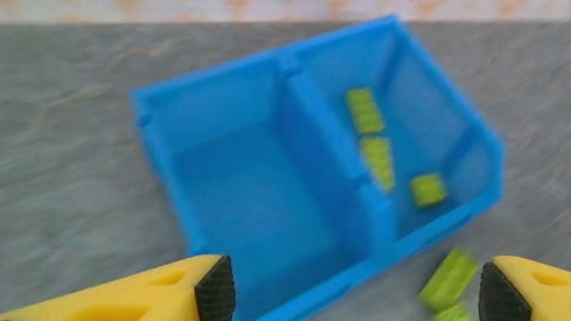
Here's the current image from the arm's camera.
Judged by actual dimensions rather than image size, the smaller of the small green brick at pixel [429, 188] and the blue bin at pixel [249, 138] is the small green brick.
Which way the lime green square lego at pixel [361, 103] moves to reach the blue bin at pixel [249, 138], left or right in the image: left.
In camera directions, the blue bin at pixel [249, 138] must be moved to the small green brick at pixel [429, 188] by 20.7 cm right, 5.6 cm down and 1.4 cm back.
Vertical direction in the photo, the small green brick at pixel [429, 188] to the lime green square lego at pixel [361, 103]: up.
